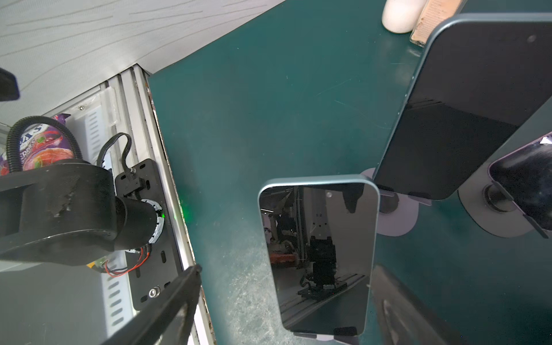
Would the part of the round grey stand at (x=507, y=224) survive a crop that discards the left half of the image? yes
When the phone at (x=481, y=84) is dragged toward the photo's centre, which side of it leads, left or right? left
